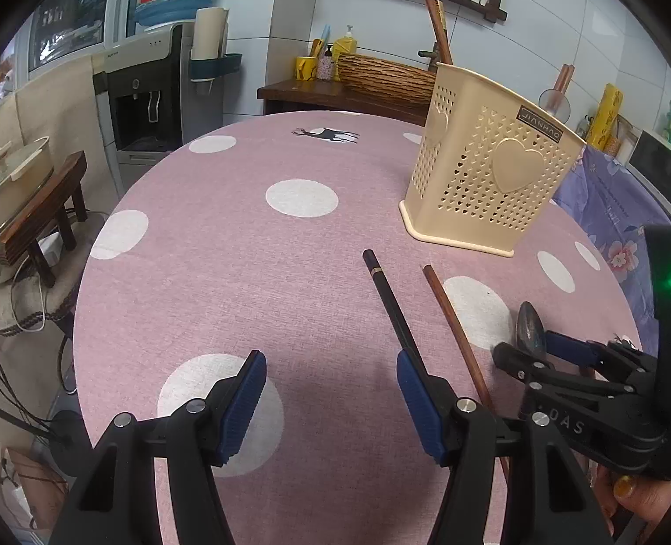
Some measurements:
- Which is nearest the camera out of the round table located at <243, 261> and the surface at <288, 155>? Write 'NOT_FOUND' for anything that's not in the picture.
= round table located at <243, 261>
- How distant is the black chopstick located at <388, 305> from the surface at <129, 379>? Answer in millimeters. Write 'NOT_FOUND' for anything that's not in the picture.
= 173
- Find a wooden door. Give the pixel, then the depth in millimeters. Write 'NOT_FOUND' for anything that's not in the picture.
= NOT_FOUND
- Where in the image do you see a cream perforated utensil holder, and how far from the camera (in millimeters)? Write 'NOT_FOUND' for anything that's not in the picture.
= <489, 165>, 175 millimeters
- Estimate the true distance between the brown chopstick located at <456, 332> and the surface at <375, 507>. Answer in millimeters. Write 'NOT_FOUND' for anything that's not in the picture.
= 124
